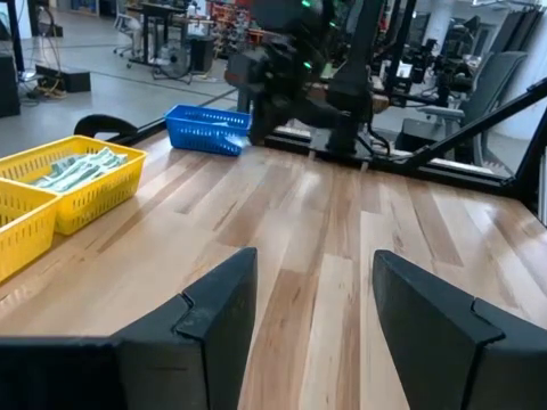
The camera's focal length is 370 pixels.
Is the gripper going to be short of the yellow bin at pixel [91, 199] even after moving 17 centimetres in the direction it points? (yes/no)

yes

how much to nudge the hand left or right for the yellow bin at pixel [91, 199]
Report lengths in cm. Round it.

left by 23 centimetres

